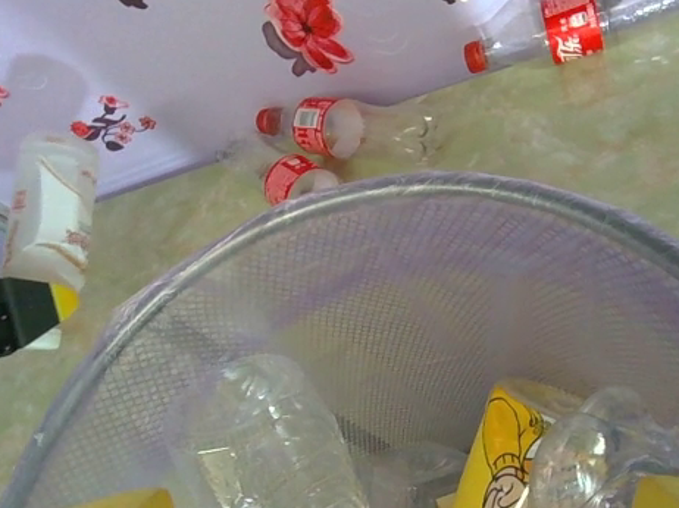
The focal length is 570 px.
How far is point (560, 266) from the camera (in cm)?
20.7
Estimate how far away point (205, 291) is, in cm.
23.0
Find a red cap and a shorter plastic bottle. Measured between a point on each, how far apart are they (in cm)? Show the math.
Red cap: at (473, 53), depth ≈ 56.0 cm
Shorter plastic bottle: at (344, 129), depth ≈ 60.2 cm
Gap in the image plane ≈ 14.5 cm
Depth gap = 60.2 - 56.0 = 4.2 cm
Straight-line distance = sqrt(gap in the image plane^2 + depth gap^2) = sqrt(14.5^2 + 4.2^2) = 15.1 cm
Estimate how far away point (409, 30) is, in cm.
58.6
